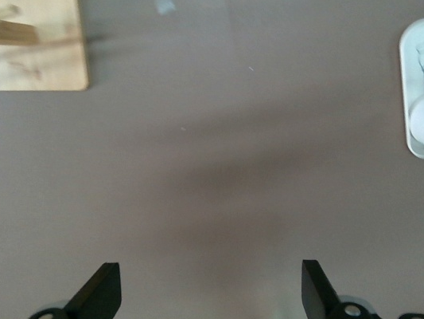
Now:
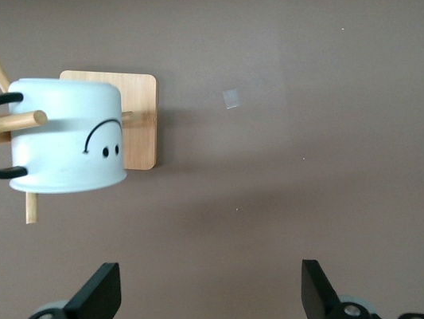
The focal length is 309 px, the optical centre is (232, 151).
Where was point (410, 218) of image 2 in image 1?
[370, 129]
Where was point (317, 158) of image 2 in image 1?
[265, 67]
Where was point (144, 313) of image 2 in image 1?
[101, 240]
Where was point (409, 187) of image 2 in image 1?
[369, 95]
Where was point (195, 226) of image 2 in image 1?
[140, 149]
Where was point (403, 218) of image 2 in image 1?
[363, 131]
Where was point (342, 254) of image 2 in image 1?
[298, 172]
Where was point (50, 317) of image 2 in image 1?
on the gripper
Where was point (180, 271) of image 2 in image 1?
[131, 197]
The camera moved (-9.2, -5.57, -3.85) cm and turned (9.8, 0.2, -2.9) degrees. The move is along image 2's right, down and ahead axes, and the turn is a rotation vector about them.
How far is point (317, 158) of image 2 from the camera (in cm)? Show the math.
Same point in image 1: (265, 67)
Lens distortion: small
Corrected for the turn = (265, 67) rotated by (-9.8, -0.2, 2.9) degrees = (266, 123)
Disparity in x = 266 − 317 = -51 px
Pixels from centre = 266 − 232 = 34 px
Depth = (focal length × move right − pixels from centre × move ahead) / disparity = (309 × (-9.2) − 34 × (-3.85)) / (-51) = (-2842.8 − (-130.9)) / (-51) = -2711.9 / (-51) = 53.2 cm
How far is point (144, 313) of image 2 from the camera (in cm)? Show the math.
Same point in image 1: (101, 240)
Lens distortion: small
Corrected for the turn = (101, 240) rotated by (-9.8, -0.2, 2.9) degrees = (85, 294)
Disparity in x = 85 − 144 = -59 px
Pixels from centre = 85 − 232 = -147 px
Depth = (focal length × move right − pixels from centre × move ahead) / disparity = (309 × (-9.2) − (-147) × (-3.85)) / (-59) = (-2842.8 − 565.95) / (-59) = -3408.75 / (-59) = 57.8 cm
